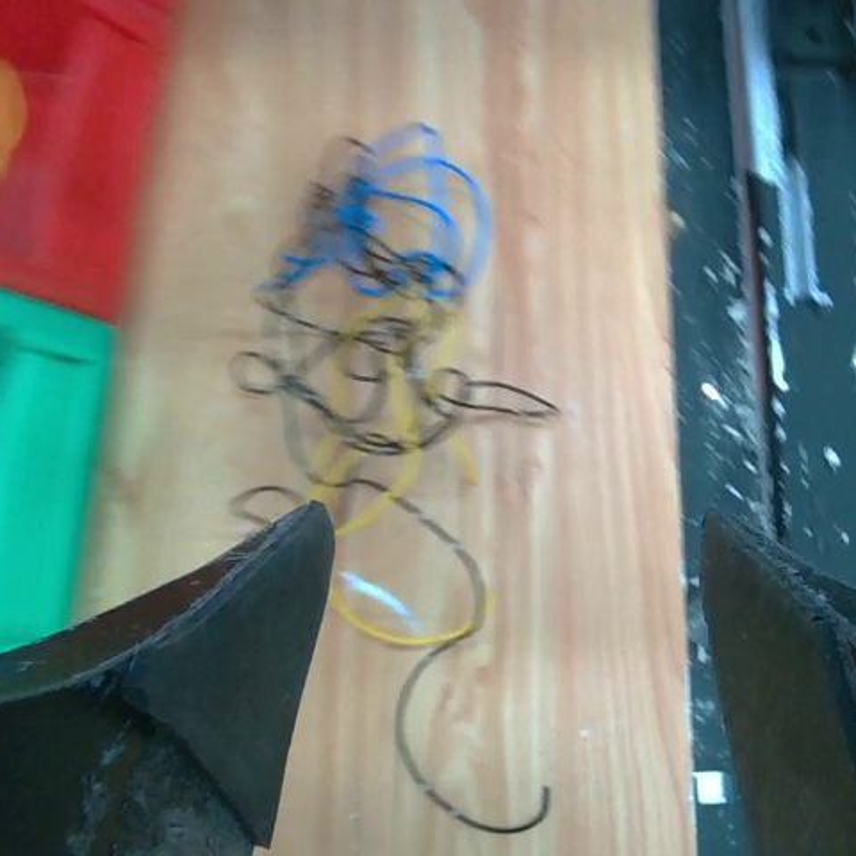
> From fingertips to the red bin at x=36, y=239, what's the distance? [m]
0.199 m.
